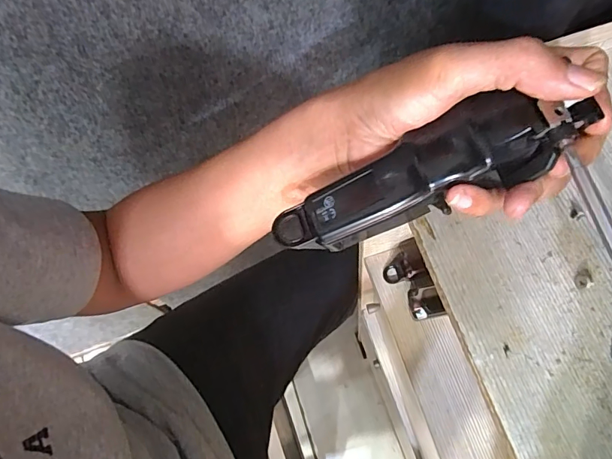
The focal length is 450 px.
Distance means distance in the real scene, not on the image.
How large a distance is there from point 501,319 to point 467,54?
0.465ft

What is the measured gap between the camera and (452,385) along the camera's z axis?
0.48 metres

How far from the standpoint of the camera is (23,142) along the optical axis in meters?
0.51

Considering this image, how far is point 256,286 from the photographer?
0.63 metres

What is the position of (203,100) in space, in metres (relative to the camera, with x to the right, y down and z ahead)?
(-0.120, -0.151, 0.535)

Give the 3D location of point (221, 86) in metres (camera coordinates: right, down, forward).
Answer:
(-0.098, -0.165, 0.528)

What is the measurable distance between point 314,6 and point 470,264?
1.096ft

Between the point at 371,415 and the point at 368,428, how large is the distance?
0.104 feet

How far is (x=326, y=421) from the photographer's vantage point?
1.07 m

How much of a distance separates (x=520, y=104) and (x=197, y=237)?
0.788 feet

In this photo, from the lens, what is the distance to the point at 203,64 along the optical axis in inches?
19.25

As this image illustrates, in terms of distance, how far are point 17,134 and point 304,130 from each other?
1.249 feet

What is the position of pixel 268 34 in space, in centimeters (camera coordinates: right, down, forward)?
(-3.9, -20.7, 48.1)

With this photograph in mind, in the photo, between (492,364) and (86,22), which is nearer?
(492,364)

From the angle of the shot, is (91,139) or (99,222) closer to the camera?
(99,222)

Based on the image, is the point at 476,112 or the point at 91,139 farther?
the point at 91,139

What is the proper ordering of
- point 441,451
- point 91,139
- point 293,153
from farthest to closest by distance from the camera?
point 91,139 > point 441,451 > point 293,153

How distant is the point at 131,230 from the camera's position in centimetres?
37.1

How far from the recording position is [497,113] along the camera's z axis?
22.3cm

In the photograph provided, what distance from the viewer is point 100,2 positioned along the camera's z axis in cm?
39.9

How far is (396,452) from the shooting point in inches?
40.54

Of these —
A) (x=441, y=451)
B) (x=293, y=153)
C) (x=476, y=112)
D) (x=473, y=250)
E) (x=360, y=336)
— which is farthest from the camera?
(x=360, y=336)

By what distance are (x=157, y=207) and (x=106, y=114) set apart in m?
0.21
